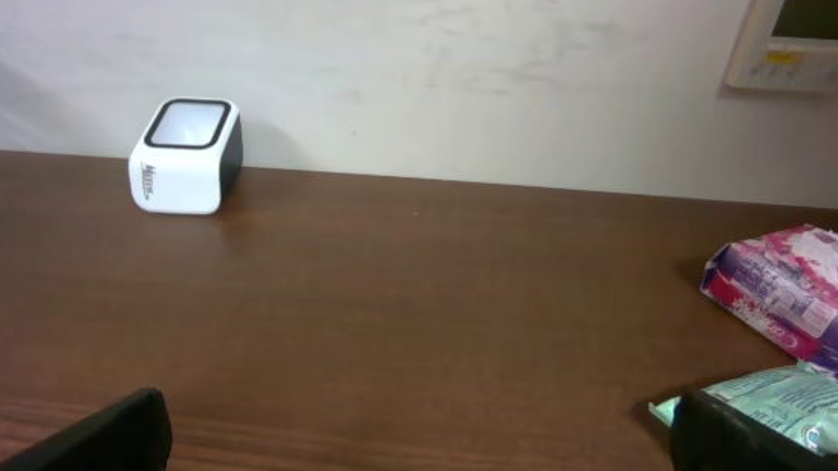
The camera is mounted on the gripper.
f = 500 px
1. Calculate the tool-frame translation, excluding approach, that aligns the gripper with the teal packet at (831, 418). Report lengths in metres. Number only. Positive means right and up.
[0.227, -0.131]
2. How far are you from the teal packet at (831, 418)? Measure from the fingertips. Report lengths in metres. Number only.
0.294
